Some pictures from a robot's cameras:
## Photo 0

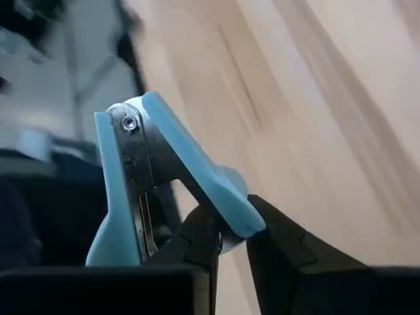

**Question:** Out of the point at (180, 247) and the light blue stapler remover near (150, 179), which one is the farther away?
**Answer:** The light blue stapler remover near (150, 179)

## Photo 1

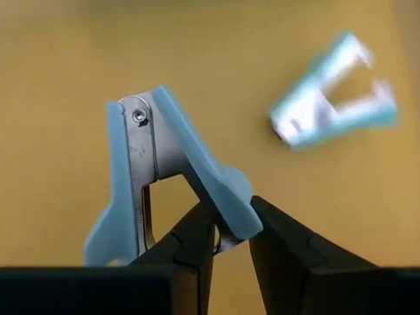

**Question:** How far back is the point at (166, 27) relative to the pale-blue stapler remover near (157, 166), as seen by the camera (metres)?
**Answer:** 0.056 m

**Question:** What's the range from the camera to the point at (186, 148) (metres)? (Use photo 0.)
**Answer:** 0.095 m

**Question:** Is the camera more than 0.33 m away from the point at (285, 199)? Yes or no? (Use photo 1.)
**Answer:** No

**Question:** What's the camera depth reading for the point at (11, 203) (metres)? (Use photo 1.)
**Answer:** 0.122 m

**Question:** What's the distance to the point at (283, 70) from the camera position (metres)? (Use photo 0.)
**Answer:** 0.217 m

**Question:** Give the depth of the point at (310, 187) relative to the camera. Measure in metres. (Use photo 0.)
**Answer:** 0.194 m

